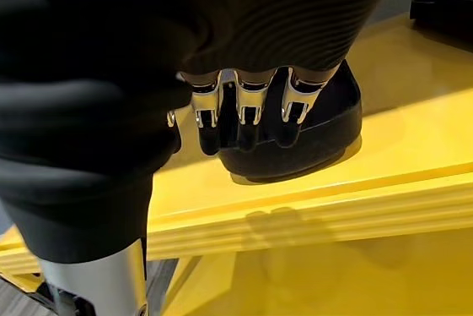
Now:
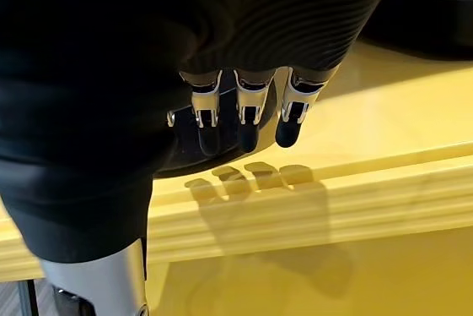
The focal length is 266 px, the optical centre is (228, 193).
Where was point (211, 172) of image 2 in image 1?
[287, 180]
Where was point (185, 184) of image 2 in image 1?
[268, 189]
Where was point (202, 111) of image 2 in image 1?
on the gripper
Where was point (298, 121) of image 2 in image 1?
on the gripper
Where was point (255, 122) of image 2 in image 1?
on the gripper
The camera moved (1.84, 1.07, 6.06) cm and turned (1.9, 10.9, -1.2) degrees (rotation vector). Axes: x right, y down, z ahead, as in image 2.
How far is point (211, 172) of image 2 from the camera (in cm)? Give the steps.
Same point in image 1: (287, 180)
Lens distortion: small
With the camera's turn undone = (287, 180) rotated by (-1.9, -10.9, 1.2) degrees = (236, 190)
Shift in x = 236 − 211 = 25 px
Pixels from centre = 236 − 228 = 8 px
Depth = (focal length × move right − pixels from centre × move ahead) ÷ shift = (266 × 1.84 − 8 × 6.06) ÷ 25 = (489.44 − 48.48) ÷ 25 = 440.96 ÷ 25 = 17.6 cm
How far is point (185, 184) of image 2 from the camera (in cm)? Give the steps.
Same point in image 1: (268, 189)
Lens distortion: small
With the camera's turn undone = (268, 189) rotated by (-1.9, -10.9, 1.2) degrees = (217, 198)
Shift in x = 217 − 185 = 32 px
Pixels from centre = 217 − 228 = -11 px
Depth = (focal length × move right − pixels from centre × move ahead) ÷ shift = (266 × 1.84 − (-11) × 6.06) ÷ 32 = (489.44 − (-66.66)) ÷ 32 = 556.1 ÷ 32 = 17.4 cm
